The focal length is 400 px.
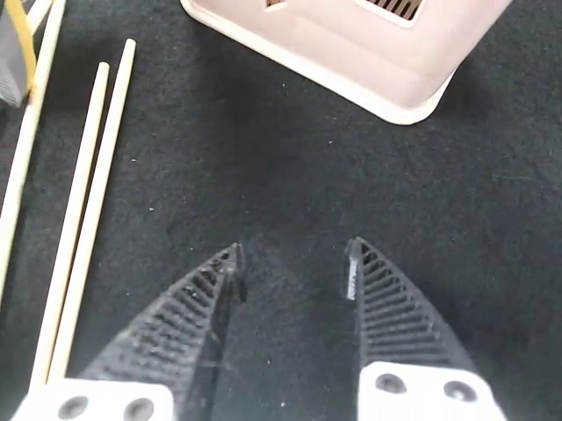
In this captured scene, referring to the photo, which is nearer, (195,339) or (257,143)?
(195,339)

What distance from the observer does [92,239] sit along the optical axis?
0.171 meters

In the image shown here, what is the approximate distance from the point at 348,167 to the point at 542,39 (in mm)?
127

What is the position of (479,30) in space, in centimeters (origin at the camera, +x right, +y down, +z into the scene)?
(6.5, -5.6, 12.8)

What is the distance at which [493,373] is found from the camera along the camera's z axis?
0.161 metres

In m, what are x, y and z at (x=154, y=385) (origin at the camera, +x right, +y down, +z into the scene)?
(-0.024, 0.035, 0.079)

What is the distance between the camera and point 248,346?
16.1 cm

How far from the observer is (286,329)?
0.164m

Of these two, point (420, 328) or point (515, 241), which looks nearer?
point (420, 328)

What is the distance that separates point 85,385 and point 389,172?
14.7cm

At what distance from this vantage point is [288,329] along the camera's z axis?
0.164 metres

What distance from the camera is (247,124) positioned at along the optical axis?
0.616ft

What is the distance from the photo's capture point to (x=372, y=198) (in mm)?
180

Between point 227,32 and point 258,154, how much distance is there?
6.5 centimetres

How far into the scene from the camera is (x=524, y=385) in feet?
0.525

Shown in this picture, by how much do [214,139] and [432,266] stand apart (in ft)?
0.369

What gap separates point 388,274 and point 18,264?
151 millimetres

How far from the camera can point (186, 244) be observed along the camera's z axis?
172 mm

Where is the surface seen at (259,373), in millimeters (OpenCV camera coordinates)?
(-7, 67, 159)

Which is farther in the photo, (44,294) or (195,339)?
(44,294)

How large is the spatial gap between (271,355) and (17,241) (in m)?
0.118
